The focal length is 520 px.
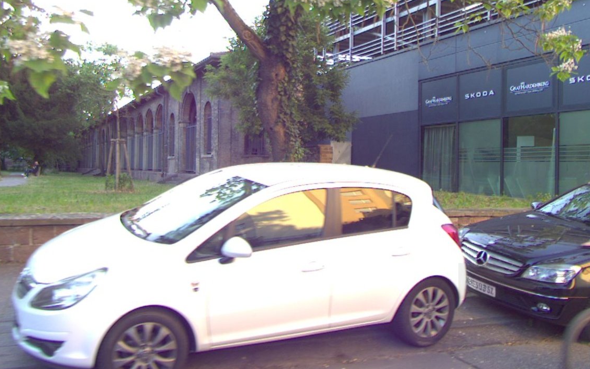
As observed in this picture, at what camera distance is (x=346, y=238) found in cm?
424

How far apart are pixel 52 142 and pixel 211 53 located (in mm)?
26808

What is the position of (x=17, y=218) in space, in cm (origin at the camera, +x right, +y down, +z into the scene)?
(-365, 44, 647)

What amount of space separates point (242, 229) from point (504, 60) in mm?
14267

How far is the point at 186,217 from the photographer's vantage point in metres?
3.86

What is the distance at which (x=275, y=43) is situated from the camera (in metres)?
9.35

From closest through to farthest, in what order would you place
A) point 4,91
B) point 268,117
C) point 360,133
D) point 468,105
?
point 4,91 < point 268,117 < point 468,105 < point 360,133

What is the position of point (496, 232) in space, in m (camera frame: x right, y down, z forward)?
(2.09, 0.47, 5.69)

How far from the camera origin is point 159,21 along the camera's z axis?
418cm

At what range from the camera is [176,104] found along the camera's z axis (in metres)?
27.9

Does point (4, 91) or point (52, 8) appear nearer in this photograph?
point (52, 8)

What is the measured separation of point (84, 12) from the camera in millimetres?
3671

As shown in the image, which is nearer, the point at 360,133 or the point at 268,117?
the point at 268,117

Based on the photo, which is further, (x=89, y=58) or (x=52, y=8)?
(x=89, y=58)

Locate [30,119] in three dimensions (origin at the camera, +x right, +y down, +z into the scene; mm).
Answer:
(-20531, -4778, 38100)

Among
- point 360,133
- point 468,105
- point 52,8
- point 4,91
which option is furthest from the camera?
point 360,133

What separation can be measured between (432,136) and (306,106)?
594 centimetres

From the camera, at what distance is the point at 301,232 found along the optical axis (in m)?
4.49

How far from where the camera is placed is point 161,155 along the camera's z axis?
3047 cm

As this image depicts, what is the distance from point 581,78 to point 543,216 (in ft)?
31.1

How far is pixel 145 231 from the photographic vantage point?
397 cm

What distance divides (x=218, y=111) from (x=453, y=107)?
995cm

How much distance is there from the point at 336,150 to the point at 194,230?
19468 millimetres
